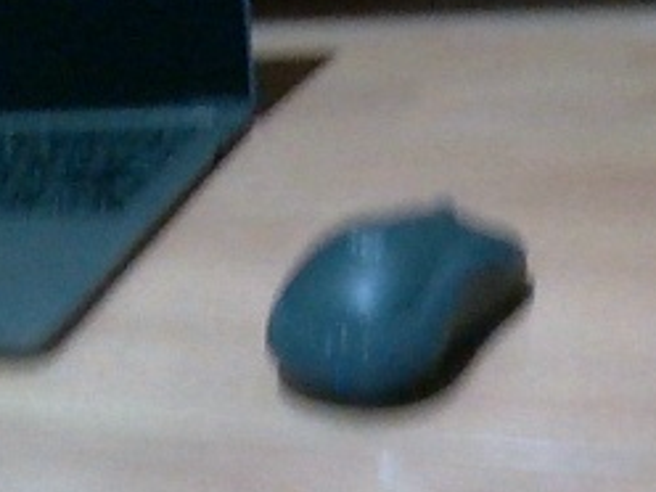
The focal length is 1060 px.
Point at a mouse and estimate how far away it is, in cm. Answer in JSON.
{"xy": [392, 305], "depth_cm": 29.3}
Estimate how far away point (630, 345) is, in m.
0.323
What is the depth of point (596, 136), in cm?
46.3
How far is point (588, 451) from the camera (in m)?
0.282
